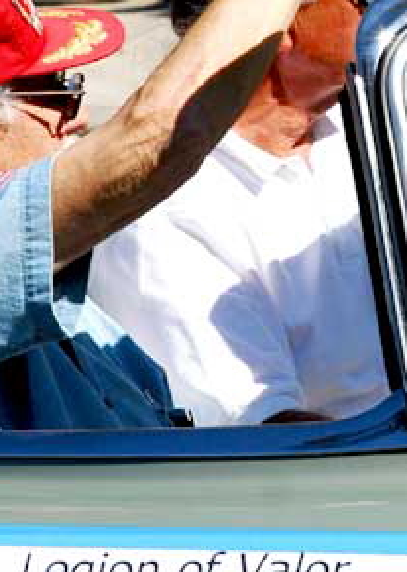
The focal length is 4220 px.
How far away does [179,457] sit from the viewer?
4.38m

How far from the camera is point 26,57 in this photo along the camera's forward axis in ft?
17.9

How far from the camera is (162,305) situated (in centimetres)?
575

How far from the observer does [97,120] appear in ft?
36.4

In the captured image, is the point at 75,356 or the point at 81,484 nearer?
the point at 81,484

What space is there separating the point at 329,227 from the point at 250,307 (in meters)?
0.27

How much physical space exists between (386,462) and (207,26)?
0.79m

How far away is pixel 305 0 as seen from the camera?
20.2 ft

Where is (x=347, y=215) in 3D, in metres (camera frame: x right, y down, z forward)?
(0.21, -0.10, 6.08)

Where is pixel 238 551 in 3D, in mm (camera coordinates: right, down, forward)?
(35, 260, 4126)

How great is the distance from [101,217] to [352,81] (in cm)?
44

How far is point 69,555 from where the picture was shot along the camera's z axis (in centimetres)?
420

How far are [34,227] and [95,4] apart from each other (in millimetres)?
8960

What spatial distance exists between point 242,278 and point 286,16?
979 millimetres

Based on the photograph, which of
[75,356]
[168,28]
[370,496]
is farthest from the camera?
[168,28]

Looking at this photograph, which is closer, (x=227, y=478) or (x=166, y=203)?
(x=227, y=478)

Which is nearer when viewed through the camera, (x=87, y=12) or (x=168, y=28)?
(x=87, y=12)

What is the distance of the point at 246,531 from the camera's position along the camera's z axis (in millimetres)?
4165

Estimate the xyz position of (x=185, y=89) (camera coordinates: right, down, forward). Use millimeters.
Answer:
(-20, -224, 4805)

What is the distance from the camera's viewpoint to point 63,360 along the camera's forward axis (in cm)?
523

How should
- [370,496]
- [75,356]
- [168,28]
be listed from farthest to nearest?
[168,28] > [75,356] > [370,496]

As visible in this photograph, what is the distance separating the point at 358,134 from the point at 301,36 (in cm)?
179

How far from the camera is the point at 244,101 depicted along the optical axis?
4915 mm
